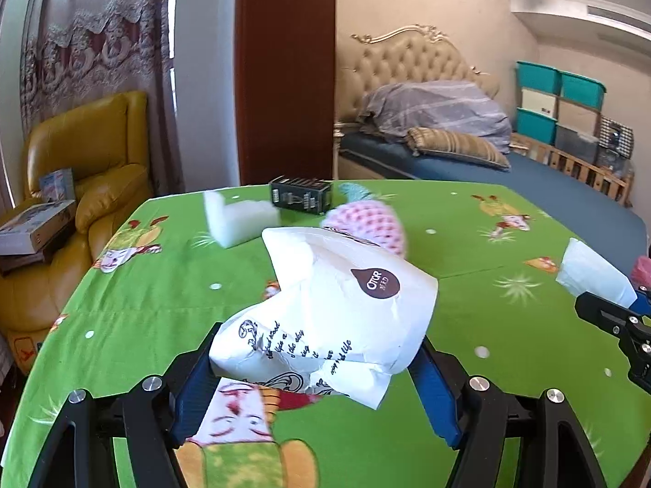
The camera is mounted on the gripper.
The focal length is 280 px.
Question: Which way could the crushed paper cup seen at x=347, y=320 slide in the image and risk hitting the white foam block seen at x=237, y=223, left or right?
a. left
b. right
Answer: a

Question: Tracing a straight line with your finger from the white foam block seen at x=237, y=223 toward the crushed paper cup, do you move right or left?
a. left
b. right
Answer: b

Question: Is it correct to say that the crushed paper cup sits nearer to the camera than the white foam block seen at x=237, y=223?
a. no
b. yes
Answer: b

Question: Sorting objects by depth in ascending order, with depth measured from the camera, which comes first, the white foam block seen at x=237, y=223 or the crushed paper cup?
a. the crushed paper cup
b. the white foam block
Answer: a

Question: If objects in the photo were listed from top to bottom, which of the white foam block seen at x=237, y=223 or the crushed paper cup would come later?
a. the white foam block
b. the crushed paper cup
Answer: b

